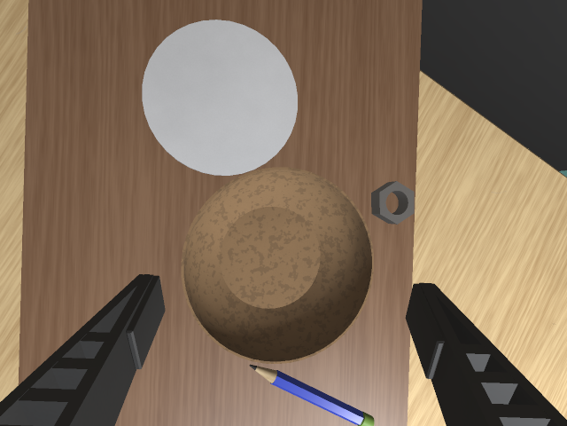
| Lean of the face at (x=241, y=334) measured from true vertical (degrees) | 33 |
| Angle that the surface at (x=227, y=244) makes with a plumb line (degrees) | 89 |
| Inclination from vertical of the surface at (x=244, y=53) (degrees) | 90 |
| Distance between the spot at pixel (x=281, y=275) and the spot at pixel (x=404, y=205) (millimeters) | 99 |
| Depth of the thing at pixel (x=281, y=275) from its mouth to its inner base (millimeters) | 36 |
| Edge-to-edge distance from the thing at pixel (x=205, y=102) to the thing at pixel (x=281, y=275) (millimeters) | 15 |
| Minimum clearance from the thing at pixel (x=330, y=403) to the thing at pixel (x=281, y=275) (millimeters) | 24 |
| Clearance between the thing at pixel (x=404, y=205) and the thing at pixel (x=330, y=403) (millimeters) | 124 |
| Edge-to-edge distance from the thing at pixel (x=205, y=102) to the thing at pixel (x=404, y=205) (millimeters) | 71 |
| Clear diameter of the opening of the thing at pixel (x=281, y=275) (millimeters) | 110 |
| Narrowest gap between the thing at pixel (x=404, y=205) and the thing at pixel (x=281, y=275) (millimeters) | 27 |
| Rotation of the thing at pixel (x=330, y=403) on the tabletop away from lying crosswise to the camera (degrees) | 30 |
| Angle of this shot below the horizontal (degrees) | 78 |
